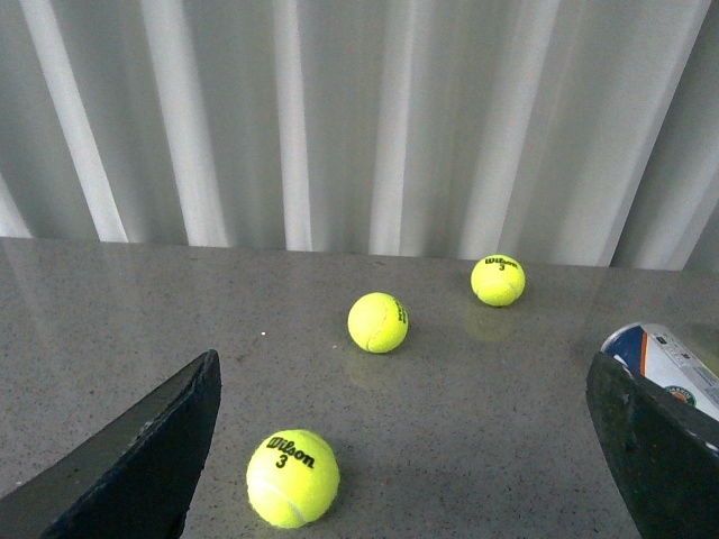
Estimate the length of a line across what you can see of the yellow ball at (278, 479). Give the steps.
Real size ~ 6.7 cm
Endpoints: (246, 479), (338, 479)
Size in pixels = 338 - 246 = 92 px
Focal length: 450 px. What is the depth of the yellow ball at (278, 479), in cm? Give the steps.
Distance from the camera = focal length * real size / size in pixels = 450 * 6.7 / 92 = 32.8 cm
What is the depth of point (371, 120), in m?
0.611
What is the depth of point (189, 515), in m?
0.338
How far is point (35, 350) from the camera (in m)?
0.482
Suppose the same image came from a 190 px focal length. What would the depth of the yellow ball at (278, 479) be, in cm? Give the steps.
Distance from the camera = focal length * real size / size in pixels = 190 * 6.7 / 92 = 13.8 cm
